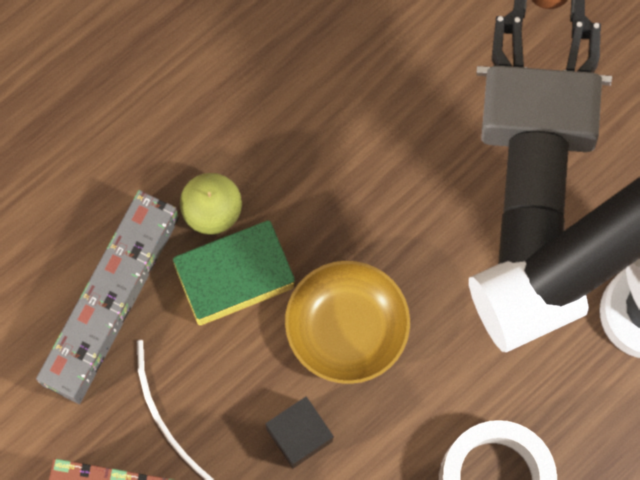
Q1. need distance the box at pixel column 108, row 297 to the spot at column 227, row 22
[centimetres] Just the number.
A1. 32

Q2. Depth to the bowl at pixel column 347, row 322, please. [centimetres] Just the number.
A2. 158

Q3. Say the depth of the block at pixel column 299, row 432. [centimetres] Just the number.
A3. 151

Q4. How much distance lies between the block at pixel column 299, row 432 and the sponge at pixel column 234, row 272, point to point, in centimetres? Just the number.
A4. 17

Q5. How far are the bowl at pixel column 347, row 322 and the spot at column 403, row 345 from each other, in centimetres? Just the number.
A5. 6

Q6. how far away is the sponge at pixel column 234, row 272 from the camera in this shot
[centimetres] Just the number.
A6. 155

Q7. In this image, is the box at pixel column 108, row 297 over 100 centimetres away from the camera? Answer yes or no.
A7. yes

